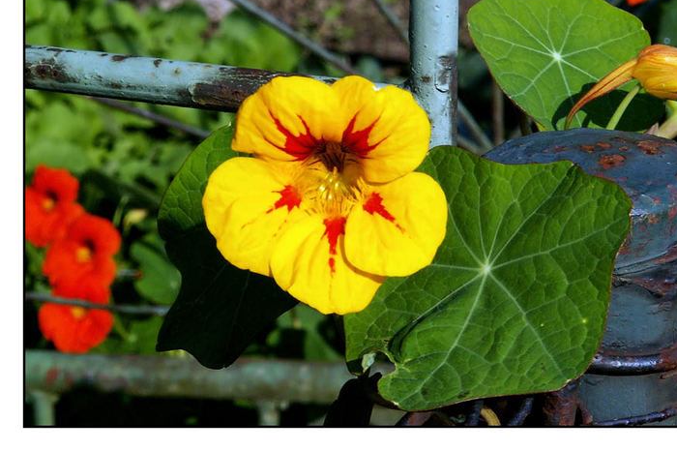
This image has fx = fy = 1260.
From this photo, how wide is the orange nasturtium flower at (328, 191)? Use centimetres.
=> 6.0 cm
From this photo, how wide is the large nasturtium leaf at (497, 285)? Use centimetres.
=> 8.1 cm
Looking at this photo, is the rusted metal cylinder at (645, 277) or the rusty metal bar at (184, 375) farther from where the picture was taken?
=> The rusty metal bar
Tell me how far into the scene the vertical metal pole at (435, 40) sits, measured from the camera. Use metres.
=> 0.364 m
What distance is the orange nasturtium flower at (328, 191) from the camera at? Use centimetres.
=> 35.1 cm
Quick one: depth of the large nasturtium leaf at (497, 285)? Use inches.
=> 13.5 in
